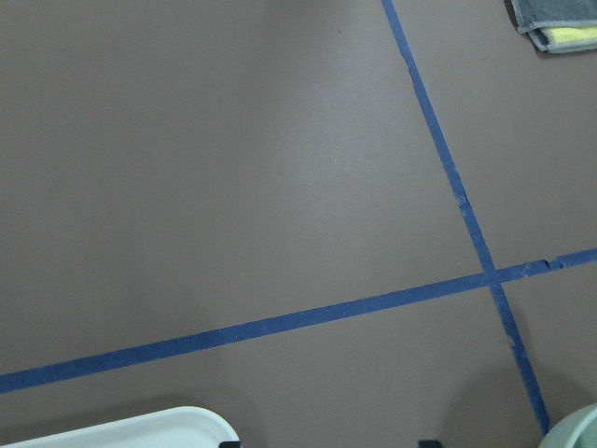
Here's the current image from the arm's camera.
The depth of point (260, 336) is 26.9 cm.
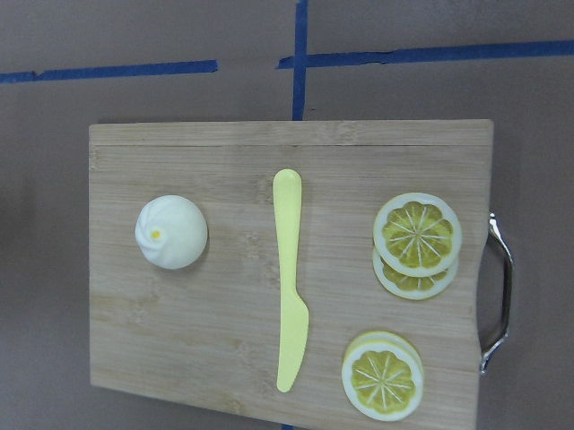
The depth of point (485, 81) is 29.2 cm.
